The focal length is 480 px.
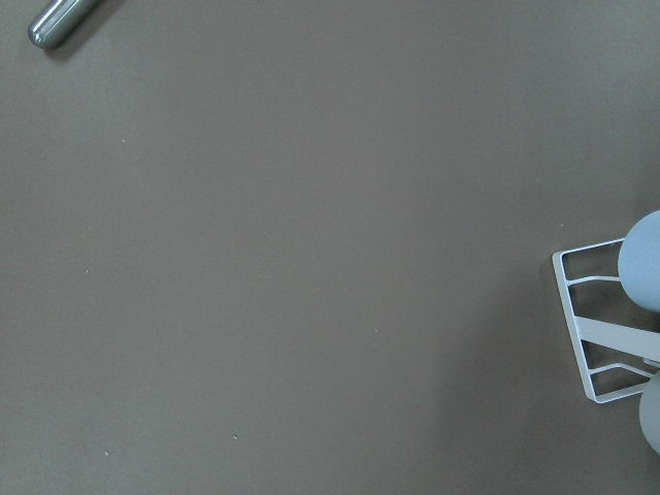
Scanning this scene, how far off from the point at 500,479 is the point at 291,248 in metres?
0.27

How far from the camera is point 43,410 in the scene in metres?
0.40

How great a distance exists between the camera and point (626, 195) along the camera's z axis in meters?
0.42

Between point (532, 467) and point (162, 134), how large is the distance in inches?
16.93

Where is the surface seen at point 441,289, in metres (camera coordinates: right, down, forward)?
(0.097, 0.034, 0.416)

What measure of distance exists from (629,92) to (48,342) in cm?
55.3

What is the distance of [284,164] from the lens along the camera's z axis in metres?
0.42

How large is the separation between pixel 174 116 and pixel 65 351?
0.22 metres

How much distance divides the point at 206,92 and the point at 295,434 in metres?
0.30

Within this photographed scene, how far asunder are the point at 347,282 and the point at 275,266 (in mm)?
63

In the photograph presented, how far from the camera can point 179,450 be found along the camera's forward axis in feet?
1.33

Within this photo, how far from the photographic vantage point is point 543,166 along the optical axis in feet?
1.39

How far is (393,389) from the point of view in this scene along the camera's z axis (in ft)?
1.35

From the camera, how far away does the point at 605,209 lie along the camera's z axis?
0.42 m

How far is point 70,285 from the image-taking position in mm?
409

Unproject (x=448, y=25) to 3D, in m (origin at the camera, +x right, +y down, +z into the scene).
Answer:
(0.104, -0.200, 0.425)

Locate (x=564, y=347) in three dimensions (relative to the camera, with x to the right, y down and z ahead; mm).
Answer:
(204, 84, 417)

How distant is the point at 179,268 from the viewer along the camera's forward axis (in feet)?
1.35
